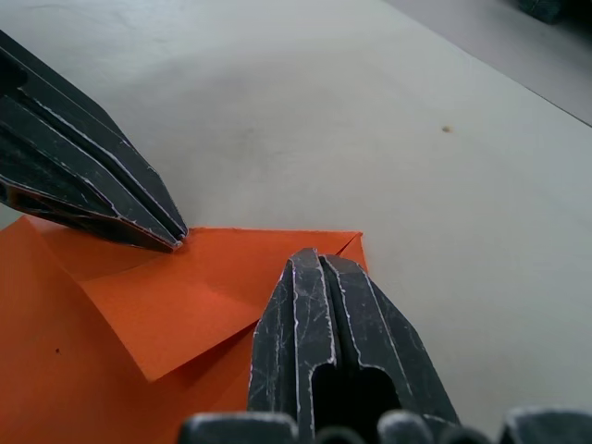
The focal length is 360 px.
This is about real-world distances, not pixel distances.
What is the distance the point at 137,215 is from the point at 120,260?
19 mm

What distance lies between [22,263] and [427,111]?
0.528 ft

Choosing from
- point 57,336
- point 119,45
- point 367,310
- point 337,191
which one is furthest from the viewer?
point 119,45

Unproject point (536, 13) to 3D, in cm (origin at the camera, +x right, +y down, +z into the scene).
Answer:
(14.6, -12.6, 21.6)

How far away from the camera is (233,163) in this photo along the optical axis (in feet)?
0.44

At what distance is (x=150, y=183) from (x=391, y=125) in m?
0.10

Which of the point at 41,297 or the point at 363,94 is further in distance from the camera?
the point at 363,94

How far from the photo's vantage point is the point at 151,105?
0.483 ft

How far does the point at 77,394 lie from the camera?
0.09m

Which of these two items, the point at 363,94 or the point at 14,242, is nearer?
the point at 14,242

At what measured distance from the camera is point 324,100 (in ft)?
0.52

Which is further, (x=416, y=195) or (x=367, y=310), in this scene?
(x=416, y=195)

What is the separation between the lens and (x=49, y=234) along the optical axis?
0.355 feet

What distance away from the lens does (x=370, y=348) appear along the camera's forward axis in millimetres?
61

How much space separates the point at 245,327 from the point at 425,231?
0.07 m

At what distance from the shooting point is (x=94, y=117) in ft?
0.33

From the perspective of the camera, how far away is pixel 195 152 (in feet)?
0.44

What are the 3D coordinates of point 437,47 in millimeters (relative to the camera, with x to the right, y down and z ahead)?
(75, -92, 191)

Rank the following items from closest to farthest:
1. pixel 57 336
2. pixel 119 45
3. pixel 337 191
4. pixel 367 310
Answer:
pixel 367 310, pixel 57 336, pixel 337 191, pixel 119 45

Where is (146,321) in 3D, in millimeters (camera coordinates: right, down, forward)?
(-40, 27, 96)

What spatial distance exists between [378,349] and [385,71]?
0.491 feet

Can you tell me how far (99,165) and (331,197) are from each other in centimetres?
7.3

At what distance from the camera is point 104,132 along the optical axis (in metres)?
0.10
